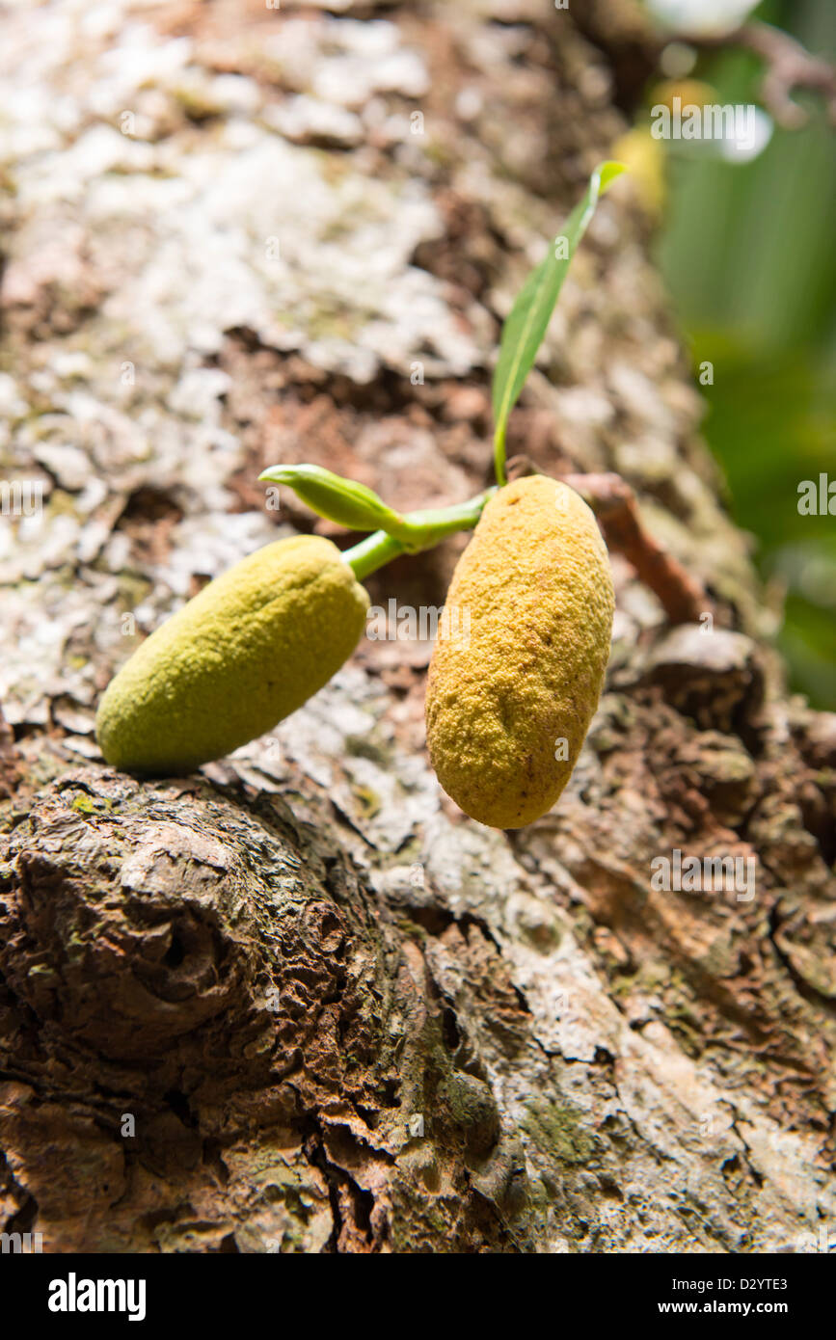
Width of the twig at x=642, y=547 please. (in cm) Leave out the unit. 0.7
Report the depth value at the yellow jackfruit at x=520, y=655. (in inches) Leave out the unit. 7.5
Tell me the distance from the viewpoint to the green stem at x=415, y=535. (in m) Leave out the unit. 0.225
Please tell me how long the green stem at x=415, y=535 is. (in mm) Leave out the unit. 28
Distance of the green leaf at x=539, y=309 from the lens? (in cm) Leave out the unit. 23.0
